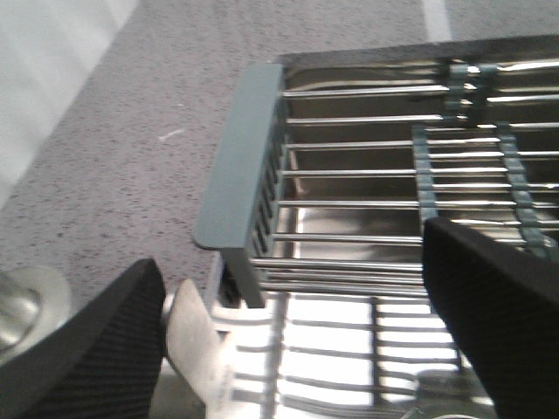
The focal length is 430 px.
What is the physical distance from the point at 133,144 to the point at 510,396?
0.34m

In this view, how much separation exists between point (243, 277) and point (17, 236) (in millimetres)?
173

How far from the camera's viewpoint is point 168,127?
0.38 metres

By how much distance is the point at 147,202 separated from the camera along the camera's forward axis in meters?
0.32

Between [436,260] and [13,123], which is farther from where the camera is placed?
[13,123]

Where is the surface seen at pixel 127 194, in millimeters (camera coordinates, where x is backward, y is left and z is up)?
(-330, 109, -3)

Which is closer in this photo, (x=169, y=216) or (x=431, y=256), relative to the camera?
(x=431, y=256)

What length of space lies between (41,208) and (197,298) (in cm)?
24.3

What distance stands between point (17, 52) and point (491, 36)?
0.44 meters

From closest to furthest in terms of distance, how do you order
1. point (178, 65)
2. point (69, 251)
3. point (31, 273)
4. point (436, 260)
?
point (436, 260)
point (31, 273)
point (69, 251)
point (178, 65)

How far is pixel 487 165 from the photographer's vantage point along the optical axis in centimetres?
36.1

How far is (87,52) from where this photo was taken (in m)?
0.42

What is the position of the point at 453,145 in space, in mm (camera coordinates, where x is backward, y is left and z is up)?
(-377, -160, 39)

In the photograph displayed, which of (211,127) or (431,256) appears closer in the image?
(431,256)

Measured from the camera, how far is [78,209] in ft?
1.06

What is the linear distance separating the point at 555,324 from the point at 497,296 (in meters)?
0.02

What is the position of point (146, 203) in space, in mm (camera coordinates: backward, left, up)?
(-320, 93, -10)

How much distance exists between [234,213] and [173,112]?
7.28 inches

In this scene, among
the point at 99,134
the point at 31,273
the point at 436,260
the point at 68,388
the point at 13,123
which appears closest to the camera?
the point at 68,388

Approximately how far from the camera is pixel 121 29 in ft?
1.58

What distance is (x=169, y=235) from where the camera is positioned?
0.969ft

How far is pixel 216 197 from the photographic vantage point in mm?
258

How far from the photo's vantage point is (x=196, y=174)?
1.103 ft
